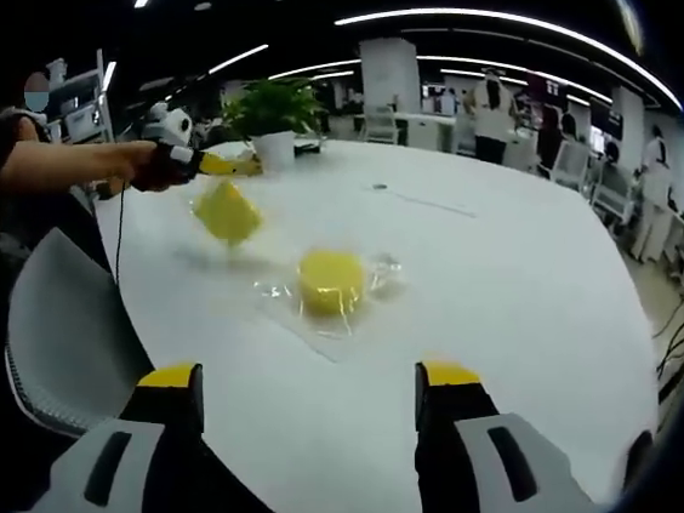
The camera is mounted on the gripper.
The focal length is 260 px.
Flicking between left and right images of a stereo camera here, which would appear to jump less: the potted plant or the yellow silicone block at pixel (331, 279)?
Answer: The potted plant
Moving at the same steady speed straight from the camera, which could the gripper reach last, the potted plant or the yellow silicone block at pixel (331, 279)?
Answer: The potted plant
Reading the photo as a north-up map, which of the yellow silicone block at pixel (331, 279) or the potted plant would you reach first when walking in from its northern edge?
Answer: The potted plant
